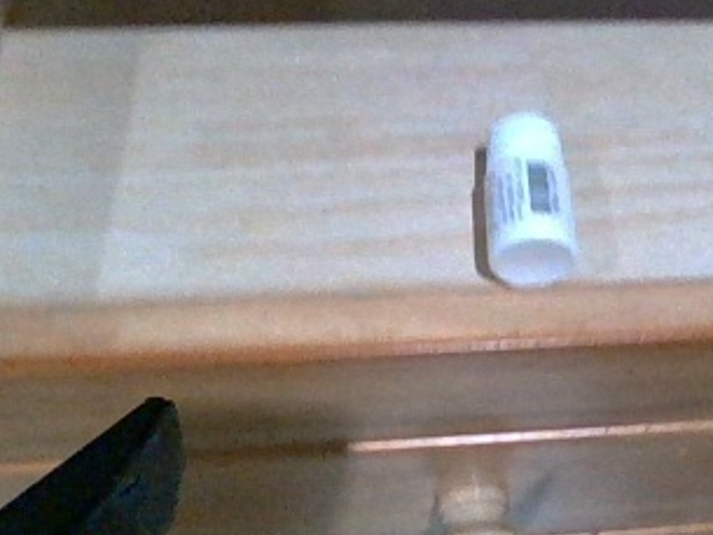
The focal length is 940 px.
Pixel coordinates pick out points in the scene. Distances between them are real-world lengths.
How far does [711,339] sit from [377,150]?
19.9 cm

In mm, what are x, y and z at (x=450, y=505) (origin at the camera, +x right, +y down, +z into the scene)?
(23, 58, 227)

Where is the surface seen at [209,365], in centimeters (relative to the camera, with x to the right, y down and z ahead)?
(-2.7, 1.8, 17.6)

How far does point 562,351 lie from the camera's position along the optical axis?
17.7cm

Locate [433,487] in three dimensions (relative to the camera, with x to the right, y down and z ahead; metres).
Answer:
(0.019, 0.053, 0.224)

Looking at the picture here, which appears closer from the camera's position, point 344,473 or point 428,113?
point 344,473

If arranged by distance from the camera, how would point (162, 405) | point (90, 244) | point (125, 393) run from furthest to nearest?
point (90, 244)
point (125, 393)
point (162, 405)

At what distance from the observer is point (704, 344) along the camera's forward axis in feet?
0.58

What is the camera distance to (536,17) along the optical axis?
0.40m

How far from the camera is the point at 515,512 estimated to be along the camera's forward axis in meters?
0.24

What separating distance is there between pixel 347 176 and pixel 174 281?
0.07 m

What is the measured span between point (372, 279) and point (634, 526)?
119 millimetres

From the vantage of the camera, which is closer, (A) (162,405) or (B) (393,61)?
(A) (162,405)

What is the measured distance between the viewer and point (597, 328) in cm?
17.5

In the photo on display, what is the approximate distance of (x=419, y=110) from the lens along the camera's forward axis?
0.37 m

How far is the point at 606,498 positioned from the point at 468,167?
15.1cm

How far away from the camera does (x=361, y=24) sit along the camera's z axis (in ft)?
1.31

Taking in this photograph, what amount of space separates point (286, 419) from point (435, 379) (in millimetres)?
33

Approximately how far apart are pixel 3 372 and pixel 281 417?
0.172 feet

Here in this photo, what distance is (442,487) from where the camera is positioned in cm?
22.5

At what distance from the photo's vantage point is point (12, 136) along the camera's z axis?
0.36 m

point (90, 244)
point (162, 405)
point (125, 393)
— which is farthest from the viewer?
point (90, 244)

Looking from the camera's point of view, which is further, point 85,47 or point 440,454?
point 85,47
